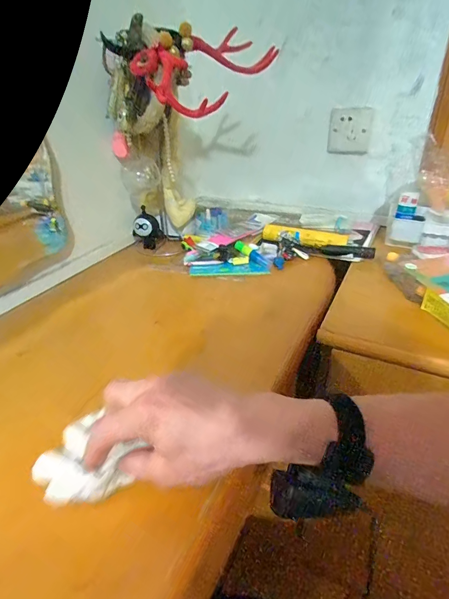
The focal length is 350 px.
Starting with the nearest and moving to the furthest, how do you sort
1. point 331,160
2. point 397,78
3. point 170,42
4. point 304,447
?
1. point 304,447
2. point 170,42
3. point 397,78
4. point 331,160

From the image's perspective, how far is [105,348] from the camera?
0.523 metres

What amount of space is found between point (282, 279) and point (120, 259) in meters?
0.328

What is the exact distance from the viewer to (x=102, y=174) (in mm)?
760

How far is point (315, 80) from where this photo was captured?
87.6 centimetres

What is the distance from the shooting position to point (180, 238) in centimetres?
80.0

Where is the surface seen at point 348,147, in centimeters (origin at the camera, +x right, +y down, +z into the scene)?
(28.1, -34.6, 80.5)

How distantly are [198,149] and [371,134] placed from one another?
0.487 m

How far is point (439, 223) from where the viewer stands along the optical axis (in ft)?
2.172

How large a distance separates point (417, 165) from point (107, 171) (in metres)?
0.636

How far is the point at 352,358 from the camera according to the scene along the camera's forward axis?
0.507 metres

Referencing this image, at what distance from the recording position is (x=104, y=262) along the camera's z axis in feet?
2.311

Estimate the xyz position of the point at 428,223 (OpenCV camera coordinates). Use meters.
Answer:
(0.386, -0.143, 0.671)

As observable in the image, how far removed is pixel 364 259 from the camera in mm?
684

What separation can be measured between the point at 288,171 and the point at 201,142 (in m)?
0.285

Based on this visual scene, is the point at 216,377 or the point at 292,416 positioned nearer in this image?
the point at 292,416

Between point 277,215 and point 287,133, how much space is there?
0.266m

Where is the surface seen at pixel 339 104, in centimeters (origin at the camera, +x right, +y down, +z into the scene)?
(29.5, -50.0, 90.7)

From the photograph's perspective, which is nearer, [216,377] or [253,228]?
[216,377]

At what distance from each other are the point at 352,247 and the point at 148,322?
16.34 inches

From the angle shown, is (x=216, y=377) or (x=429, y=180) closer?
(x=216, y=377)

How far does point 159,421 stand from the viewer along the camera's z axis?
254 mm

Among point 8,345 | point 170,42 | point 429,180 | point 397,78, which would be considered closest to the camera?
point 8,345
